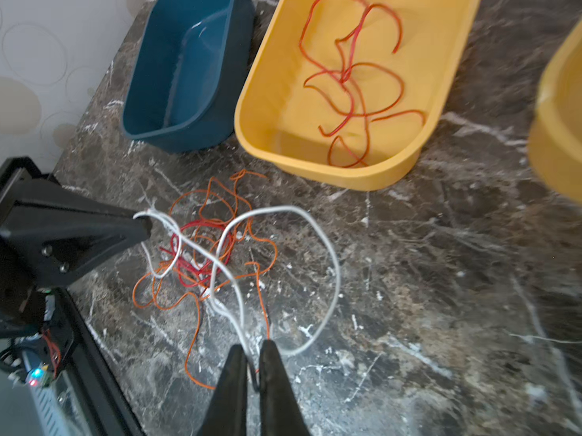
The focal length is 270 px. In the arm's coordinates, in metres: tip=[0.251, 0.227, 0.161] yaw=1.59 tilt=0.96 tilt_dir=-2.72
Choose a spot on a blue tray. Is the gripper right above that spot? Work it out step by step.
Blue tray: at (191, 67)
Spot straight below the gripper: (339, 334)
Error right in the picture ≈ -0.178 m
Error up in the picture ≈ 0.352 m
Picture right, in the arm's axes = (cos(yaw), sin(yaw)) = (cos(1.59), sin(1.59)) = (-0.019, 1.000)
Picture up, in the arm's axes = (-sin(yaw), cos(yaw)) = (-1.000, -0.019)
Move = error right · picture right + error up · picture up = -0.178 · (-0.019, 1.000) + 0.352 · (-1.000, -0.019) = (-0.349, -0.185) m
Goal = tip + move = (0.251, 0.227) + (-0.349, -0.185) = (-0.098, 0.042) m
Length of the move = √((-0.349)² + (-0.185)²) = 0.395 m
Lined up (within 0.02 m)? 0.395 ≥ 0.02, so no
